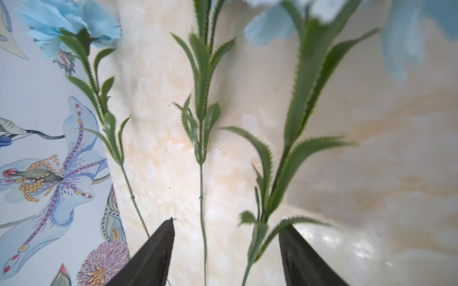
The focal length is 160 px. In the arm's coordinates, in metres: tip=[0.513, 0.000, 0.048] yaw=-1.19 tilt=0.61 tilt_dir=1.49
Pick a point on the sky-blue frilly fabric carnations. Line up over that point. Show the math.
Sky-blue frilly fabric carnations: pixel (69, 22)
Spot straight below the gripper: (249, 202)
Error right in the image: about -0.140 m
Error up in the image: about 0.129 m
Image right, in the arm's axes = (cos(yaw), sin(yaw)) = (cos(-1.19), sin(-1.19)) = (0.372, -0.928)
Image up, in the arm's axes = (-sin(yaw), cos(yaw)) = (0.928, 0.372)
Move = error right * image right + error up * image up = -0.140 * (0.372, -0.928) + 0.129 * (0.928, 0.372) = (0.068, 0.178) m
Goal = tip + move = (0.513, 0.000) + (0.068, 0.178) = (0.581, 0.178) m
Distance to move = sqrt(0.068^2 + 0.178^2) = 0.191 m
Lined up before the move (within 0.02 m)? 0.191 >= 0.02, so no
